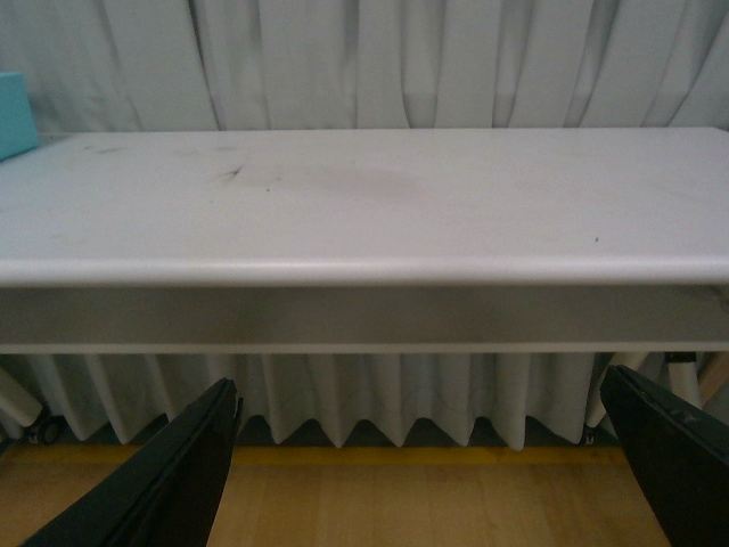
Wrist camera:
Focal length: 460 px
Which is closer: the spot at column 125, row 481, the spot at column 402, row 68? The spot at column 125, row 481 is in front.
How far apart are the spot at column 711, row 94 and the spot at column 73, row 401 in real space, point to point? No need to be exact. About 123 cm apart.
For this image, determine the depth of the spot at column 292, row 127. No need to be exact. 68 cm or so.
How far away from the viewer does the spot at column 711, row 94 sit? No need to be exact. Its depth is about 65 cm.
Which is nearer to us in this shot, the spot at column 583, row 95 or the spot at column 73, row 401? Looks like the spot at column 583, row 95.
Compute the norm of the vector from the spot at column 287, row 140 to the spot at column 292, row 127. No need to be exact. Best guess: 3 cm.
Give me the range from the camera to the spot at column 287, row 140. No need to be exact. I'd estimate 66 cm.
